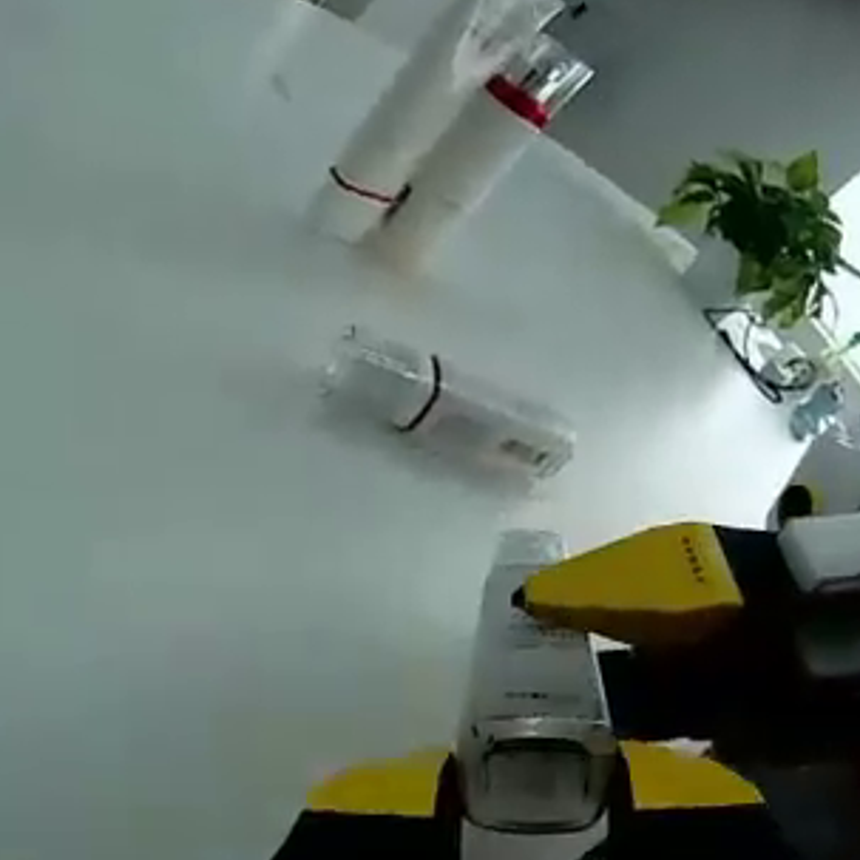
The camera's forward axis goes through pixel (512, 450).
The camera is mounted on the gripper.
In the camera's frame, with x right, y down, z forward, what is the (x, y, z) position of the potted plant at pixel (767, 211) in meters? [0.445, -0.478, 0.951]
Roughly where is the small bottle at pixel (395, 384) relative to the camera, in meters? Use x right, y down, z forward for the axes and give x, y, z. [-0.051, -0.036, 0.237]
